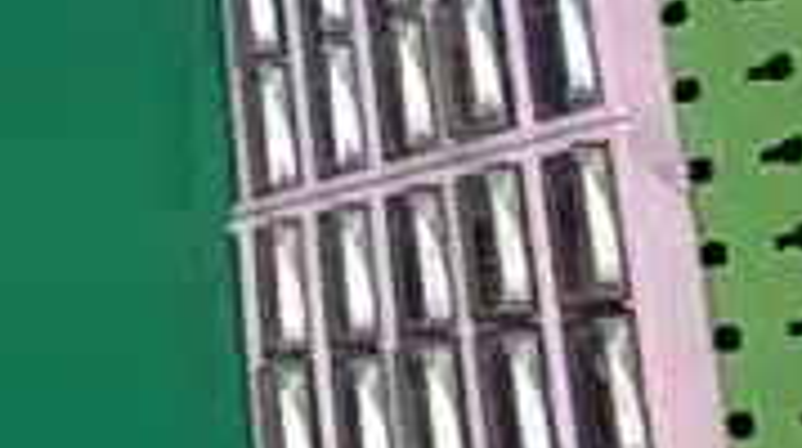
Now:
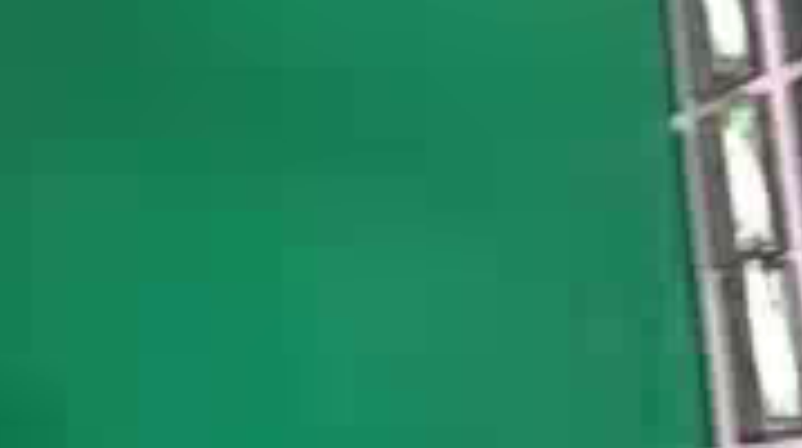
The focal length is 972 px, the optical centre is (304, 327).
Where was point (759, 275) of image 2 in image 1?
[268, 72]
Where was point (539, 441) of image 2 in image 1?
[105, 179]
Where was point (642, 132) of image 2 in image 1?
out of view
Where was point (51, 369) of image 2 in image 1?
out of view
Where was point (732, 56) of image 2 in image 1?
out of view
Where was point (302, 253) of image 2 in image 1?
out of view
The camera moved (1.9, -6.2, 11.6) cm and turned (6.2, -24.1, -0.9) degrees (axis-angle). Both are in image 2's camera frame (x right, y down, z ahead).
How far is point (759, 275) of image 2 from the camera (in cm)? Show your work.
In image 1: (268, 72)
Lens distortion: small
Without the rotation = (268, 72) rotated by (-6.2, 24.1, 0.9) degrees = (696, 171)
Disparity in y = 171 − 275 = -104 px
Pixels from centre = 171 − 327 = -156 px
Depth = (focal length × move down − pixels from centre × move ahead) / disparity = (972 × (-6.2) − (-156) × 11.6) / (-104) = (-6026.4 − (-1809.6)) / (-104) = -4216.8 / (-104) = 40.5 cm
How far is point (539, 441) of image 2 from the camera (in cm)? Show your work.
In image 1: (105, 179)
Lens distortion: small
Without the rotation = (105, 179) rotated by (-6.2, 24.1, 0.9) degrees = (522, 287)
Disparity in y = 287 − 441 = -154 px
Pixels from centre = 287 − 327 = -40 px
Depth = (focal length × move down − pixels from centre × move ahead) / disparity = (972 × (-6.2) − (-40) × 11.6) / (-154) = (-6026.4 − (-464)) / (-154) = -5562.4 / (-154) = 36.1 cm
